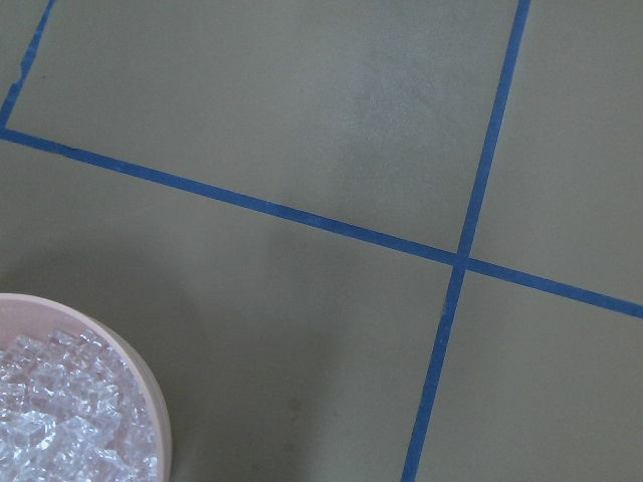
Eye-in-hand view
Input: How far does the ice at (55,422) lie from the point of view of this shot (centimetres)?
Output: 31.1
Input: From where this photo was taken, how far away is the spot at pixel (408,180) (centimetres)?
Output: 38.0
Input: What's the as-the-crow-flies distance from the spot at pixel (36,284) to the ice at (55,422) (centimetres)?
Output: 11.5
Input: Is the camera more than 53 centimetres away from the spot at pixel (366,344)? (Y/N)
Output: N
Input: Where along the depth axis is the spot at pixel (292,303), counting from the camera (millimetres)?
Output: 364
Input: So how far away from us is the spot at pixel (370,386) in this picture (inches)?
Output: 13.9
